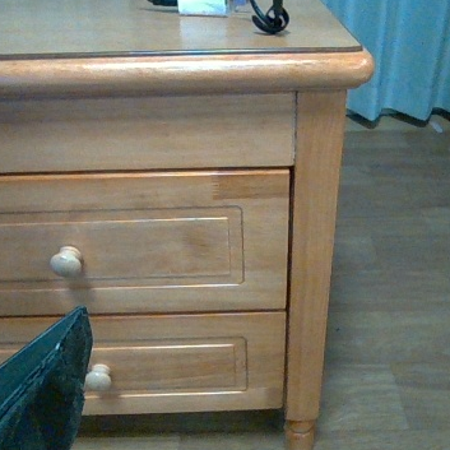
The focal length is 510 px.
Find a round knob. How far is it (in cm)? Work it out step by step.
Position in the image: (65, 263)
Opposite edges: (50, 261), (82, 261)
Size in pixels = 82 − 50 = 32 px
True size ≈ 2.6 cm
Distance = focal length × true size ÷ size in pixels = 510 × 2.6 ÷ 32 = 41.4 cm
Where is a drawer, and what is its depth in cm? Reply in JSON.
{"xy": [162, 241], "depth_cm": 43.0}
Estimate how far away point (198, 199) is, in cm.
41.1
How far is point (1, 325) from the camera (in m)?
0.475
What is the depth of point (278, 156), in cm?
39.6
